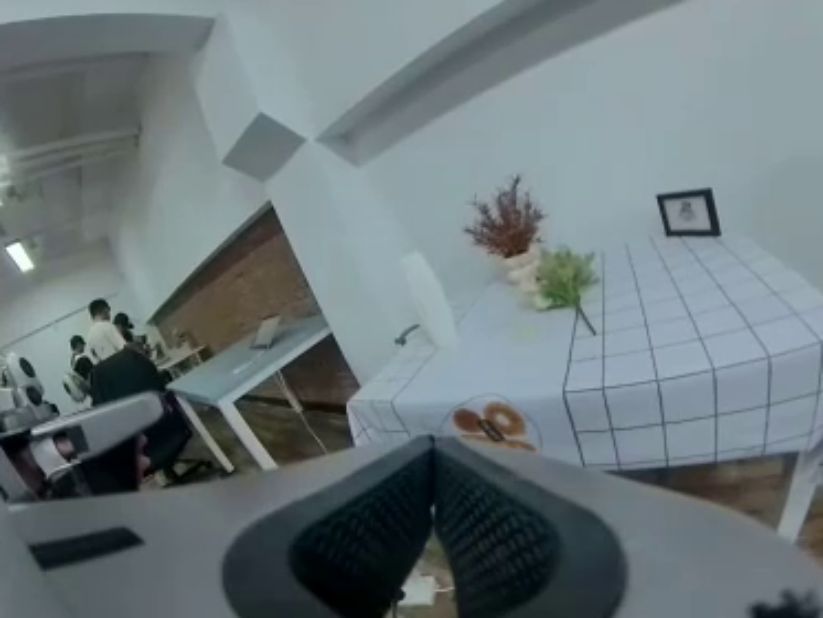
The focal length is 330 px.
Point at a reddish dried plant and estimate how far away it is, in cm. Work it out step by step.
Position in the image: (506, 221)
Opposite edges: (476, 242), (536, 201)
Span in the image = √((536 − 476)² + (242 − 201)²) = 73 px
Physical span ≈ 20.0 cm
Distance = focal length × physical span / span in the image = 330 × 20.0 / 73 = 90.4 cm
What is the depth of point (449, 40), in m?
0.86
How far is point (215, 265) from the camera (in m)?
2.49
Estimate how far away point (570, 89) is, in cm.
86.3
